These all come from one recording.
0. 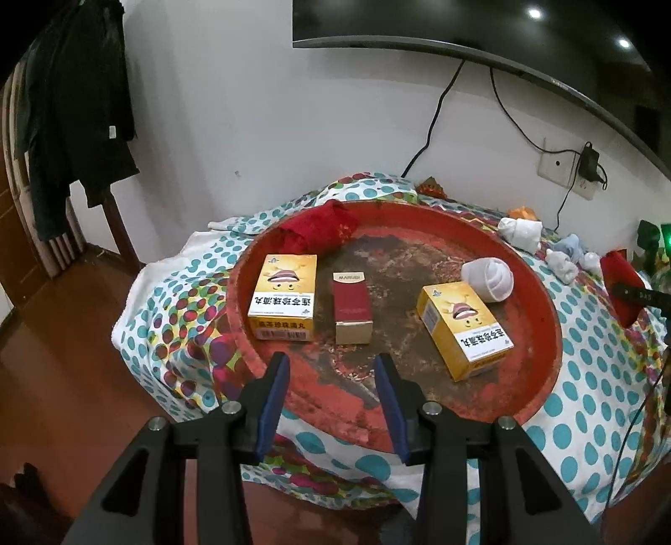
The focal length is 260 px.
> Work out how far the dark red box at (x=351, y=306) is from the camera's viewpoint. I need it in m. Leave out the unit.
0.202
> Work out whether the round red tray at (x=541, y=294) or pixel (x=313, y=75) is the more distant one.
pixel (x=313, y=75)
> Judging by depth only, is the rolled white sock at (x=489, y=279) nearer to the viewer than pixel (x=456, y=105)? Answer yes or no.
yes
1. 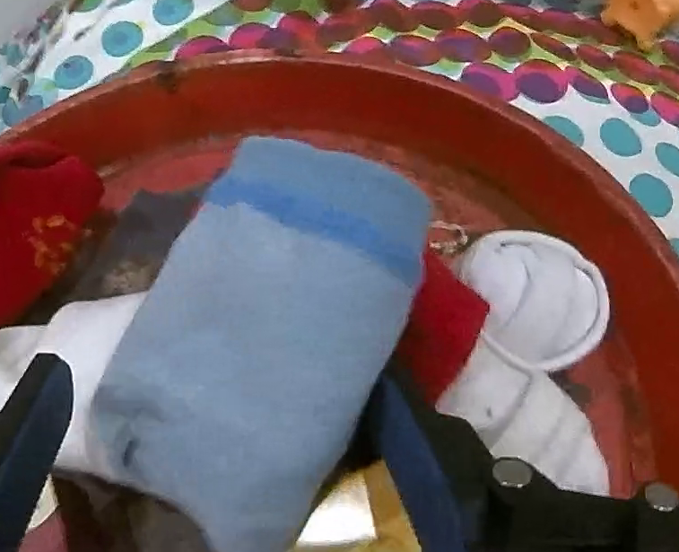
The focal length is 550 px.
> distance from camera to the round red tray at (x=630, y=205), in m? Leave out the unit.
0.185
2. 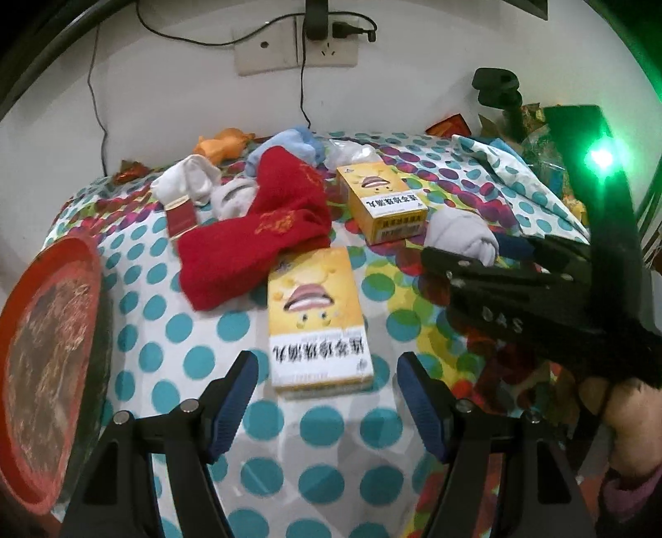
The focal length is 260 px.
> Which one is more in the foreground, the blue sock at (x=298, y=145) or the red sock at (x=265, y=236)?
red sock
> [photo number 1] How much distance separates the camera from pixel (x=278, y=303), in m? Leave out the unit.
0.111
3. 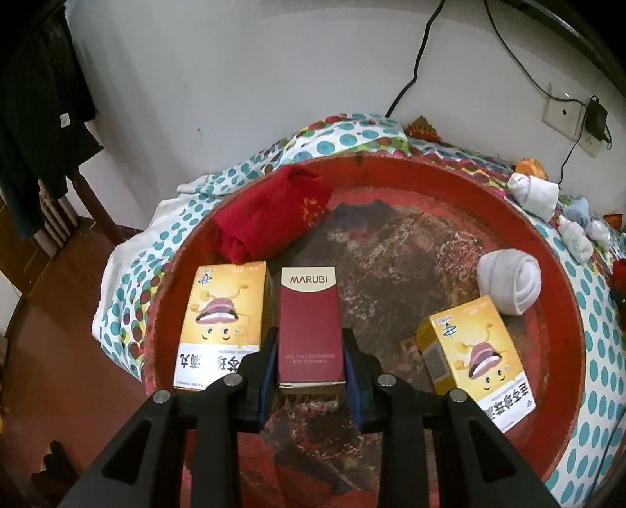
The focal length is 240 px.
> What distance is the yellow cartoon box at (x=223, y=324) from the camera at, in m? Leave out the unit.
0.129
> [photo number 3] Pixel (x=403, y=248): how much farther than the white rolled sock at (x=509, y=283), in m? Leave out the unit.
0.071
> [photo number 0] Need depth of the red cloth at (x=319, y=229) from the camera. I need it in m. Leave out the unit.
0.260
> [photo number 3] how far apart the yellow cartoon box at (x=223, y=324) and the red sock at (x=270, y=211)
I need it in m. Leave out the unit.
0.080
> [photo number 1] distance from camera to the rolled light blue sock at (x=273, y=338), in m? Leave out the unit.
0.111
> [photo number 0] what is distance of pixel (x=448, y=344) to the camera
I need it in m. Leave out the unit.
0.186
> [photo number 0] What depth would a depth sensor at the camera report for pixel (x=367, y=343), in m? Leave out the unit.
0.211
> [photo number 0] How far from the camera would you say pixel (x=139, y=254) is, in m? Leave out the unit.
1.130
